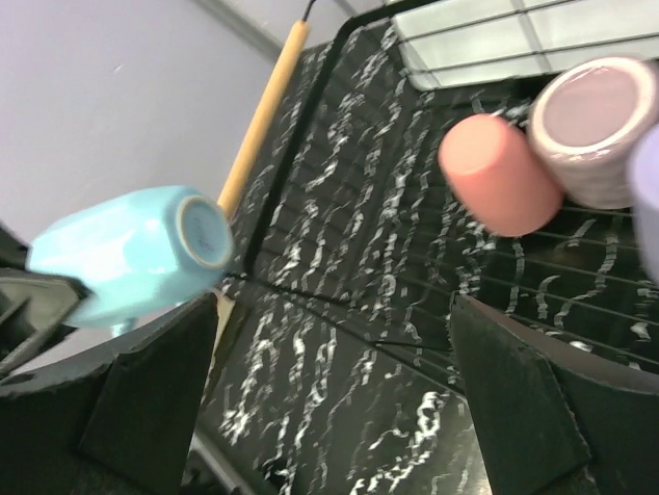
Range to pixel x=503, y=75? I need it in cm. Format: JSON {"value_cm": 42.2}
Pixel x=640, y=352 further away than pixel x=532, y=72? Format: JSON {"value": false}
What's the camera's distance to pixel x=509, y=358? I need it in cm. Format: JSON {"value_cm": 9.7}
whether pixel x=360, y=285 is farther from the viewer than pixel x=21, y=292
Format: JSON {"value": true}
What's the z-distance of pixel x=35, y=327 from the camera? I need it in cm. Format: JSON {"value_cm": 25.1}
